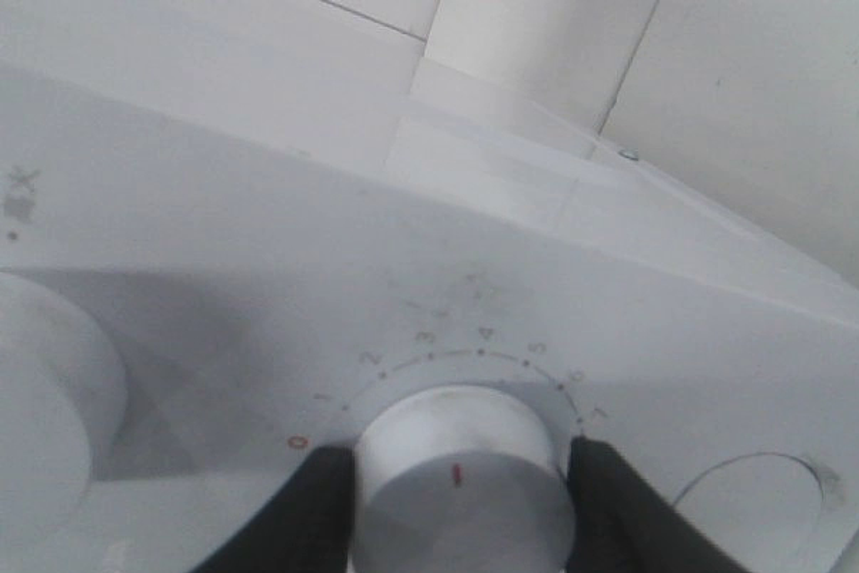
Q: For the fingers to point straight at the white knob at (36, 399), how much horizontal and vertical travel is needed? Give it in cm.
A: left by 5.4 cm, then up by 2.9 cm
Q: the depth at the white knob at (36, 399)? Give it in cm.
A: 9.1 cm
